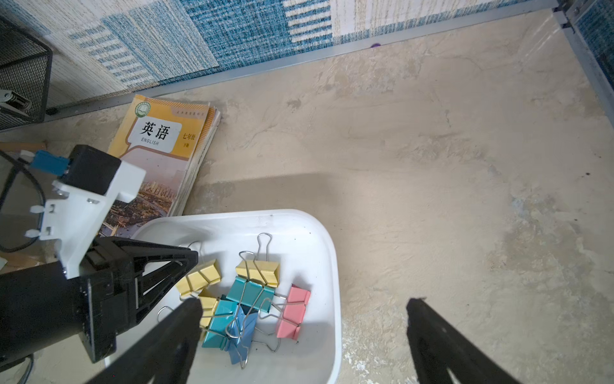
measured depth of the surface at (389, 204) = 0.27 m
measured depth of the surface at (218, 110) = 0.34 m
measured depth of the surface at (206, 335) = 0.26 m
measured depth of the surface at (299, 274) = 0.27 m
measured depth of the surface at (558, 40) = 0.29 m
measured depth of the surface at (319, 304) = 0.26 m
